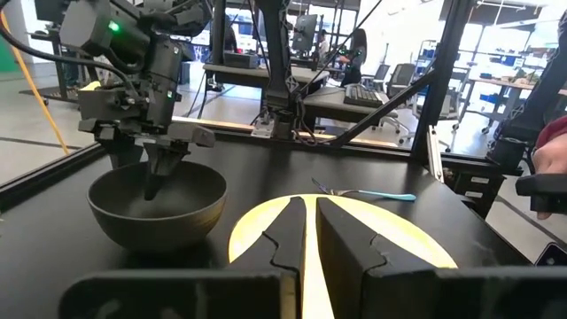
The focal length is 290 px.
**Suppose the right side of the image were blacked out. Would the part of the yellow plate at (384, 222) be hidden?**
yes

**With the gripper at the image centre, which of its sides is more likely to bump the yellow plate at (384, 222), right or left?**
right

